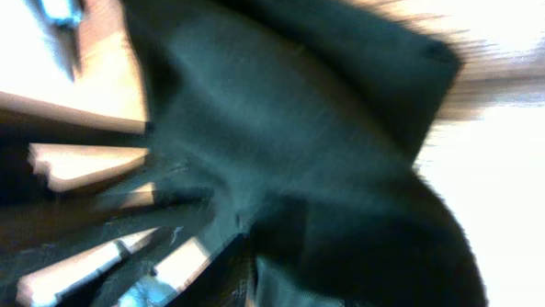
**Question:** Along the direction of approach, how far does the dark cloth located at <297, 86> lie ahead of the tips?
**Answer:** 3.4 inches

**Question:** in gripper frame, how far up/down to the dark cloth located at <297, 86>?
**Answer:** 1.2 inches up

